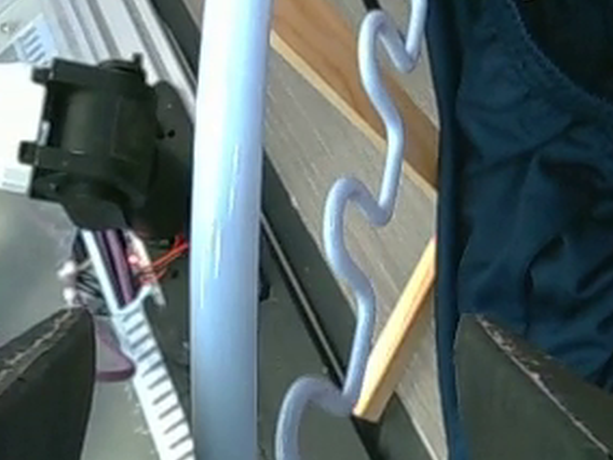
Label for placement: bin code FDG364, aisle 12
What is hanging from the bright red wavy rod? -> The wavy rod is not bright red; it is a pale bluish-white.
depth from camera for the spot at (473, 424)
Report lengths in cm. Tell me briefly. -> About 13.4 cm.
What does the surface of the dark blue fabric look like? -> The dark blue fabric is wrinkled, with soft folds across it.
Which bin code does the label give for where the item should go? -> The label gives bin code FDG364.
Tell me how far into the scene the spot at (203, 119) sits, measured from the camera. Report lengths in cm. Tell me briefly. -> The spot at (203, 119) sits about 13.2 cm away.
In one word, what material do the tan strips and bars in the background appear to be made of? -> Wood
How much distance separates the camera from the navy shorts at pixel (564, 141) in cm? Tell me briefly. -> 38.7 cm from the camera.
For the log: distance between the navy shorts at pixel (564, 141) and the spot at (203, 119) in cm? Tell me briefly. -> The distance is about 28.8 cm.
